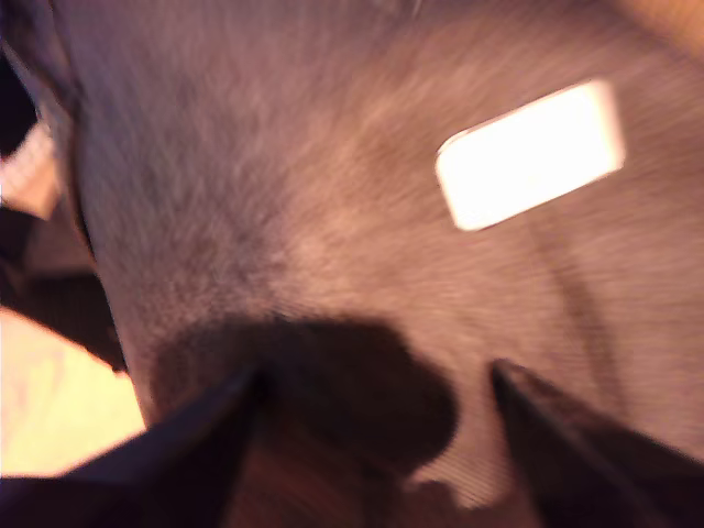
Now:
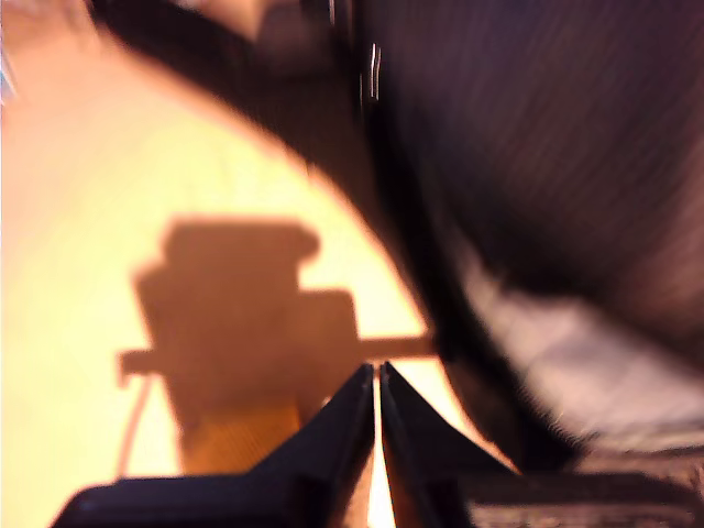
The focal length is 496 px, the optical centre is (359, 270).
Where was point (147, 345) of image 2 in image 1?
out of view
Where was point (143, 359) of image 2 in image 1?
out of view
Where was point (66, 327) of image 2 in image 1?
out of view
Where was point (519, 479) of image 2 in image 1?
on the gripper
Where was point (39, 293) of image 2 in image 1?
out of view
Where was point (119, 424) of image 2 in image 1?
out of view
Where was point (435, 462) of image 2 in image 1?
on the gripper
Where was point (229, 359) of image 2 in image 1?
out of view
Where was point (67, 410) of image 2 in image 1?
out of view
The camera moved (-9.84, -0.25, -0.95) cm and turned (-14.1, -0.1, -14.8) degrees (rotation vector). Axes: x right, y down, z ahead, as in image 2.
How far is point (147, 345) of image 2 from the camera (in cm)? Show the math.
In image 1: out of view, so can't triangulate
Estimated depth: about 29.7 cm
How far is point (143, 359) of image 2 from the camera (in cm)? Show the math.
In image 1: out of view, so can't triangulate
Estimated depth: about 29.4 cm
